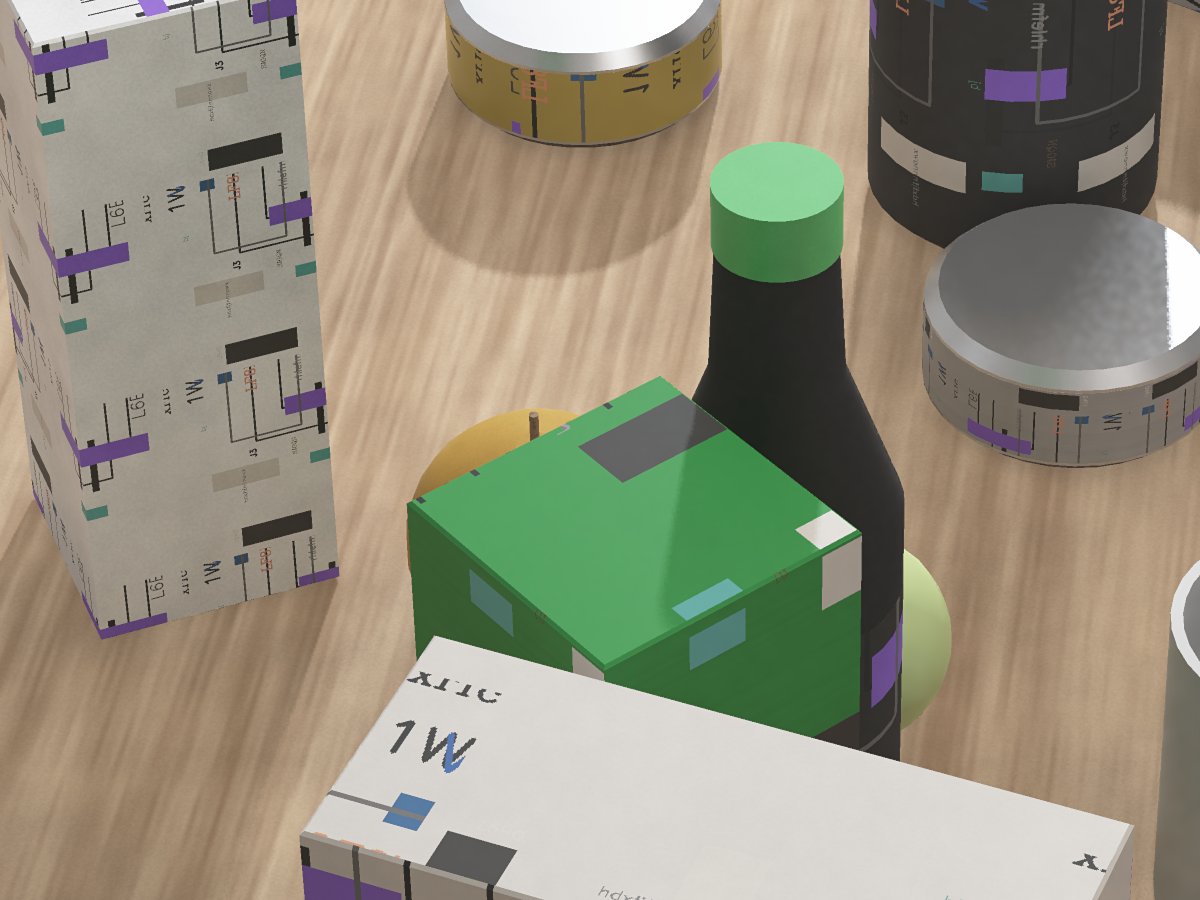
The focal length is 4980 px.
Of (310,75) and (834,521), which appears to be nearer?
(834,521)

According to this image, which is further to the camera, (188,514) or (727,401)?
(188,514)

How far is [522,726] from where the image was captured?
1.006 meters

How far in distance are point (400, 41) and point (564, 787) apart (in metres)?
0.606

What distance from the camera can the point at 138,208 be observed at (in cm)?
126.4

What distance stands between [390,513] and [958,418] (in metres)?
0.162

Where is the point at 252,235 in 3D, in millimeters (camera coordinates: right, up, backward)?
(-90, 55, -1283)

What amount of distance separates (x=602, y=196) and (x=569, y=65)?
1.59 inches

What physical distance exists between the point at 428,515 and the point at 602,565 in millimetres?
42

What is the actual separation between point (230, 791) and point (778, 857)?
13.81 inches

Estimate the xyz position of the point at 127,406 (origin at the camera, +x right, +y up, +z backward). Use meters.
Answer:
(-0.123, 0.011, -1.301)

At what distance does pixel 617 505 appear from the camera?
1081 millimetres

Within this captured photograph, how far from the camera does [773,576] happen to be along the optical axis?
3.486 feet

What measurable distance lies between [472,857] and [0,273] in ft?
1.763

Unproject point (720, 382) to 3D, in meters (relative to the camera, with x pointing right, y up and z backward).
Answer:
(0.028, 0.015, -1.138)

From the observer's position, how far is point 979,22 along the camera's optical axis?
1.409 meters

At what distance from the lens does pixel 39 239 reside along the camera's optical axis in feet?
4.204

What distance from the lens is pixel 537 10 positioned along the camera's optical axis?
151.3cm

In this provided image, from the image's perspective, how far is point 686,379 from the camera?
1429mm

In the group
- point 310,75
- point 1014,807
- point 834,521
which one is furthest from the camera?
point 310,75

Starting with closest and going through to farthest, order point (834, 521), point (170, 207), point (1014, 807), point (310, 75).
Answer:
point (1014, 807) → point (834, 521) → point (170, 207) → point (310, 75)

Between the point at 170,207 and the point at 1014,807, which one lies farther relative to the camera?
the point at 170,207

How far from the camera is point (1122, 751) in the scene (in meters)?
1.304
